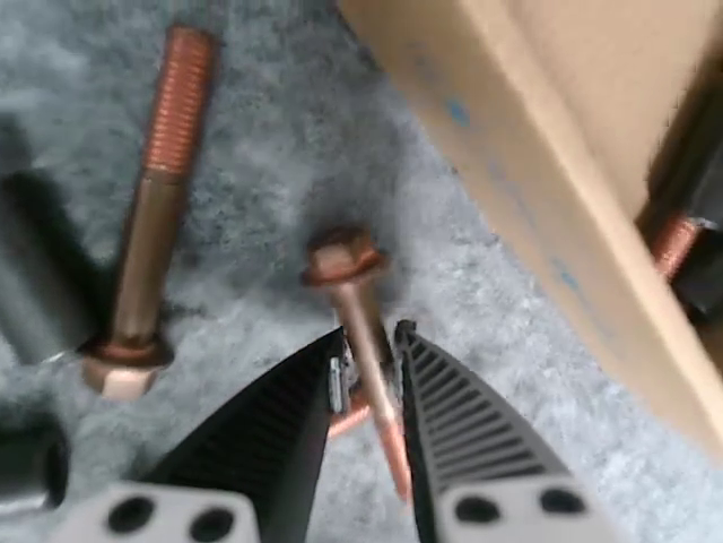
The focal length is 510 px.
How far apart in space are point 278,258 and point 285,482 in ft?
0.178

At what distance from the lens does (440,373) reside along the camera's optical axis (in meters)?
0.109

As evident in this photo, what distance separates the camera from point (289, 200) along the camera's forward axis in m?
0.119

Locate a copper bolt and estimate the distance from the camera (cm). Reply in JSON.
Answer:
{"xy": [359, 308], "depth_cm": 11.9}

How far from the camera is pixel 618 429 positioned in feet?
0.536

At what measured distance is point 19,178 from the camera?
107 millimetres

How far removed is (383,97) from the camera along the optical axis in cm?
11.7

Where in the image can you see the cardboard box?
(531, 194)

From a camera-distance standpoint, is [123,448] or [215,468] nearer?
[215,468]

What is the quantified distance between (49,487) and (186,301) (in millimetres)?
54

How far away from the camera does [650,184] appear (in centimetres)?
14.0

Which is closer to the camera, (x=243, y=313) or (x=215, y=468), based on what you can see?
(x=215, y=468)

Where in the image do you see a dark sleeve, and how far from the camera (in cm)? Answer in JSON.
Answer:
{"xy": [33, 296], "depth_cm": 10.7}

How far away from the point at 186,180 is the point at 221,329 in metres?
0.037

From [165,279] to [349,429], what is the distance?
6.4 centimetres

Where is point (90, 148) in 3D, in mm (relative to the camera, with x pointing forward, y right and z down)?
(108, -57, -26)

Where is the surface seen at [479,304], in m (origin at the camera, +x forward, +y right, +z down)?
(0.139, 0.032, 0.009)

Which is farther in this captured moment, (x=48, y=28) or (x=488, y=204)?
(x=488, y=204)

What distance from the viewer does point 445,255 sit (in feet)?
0.434

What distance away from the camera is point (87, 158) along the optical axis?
108 millimetres
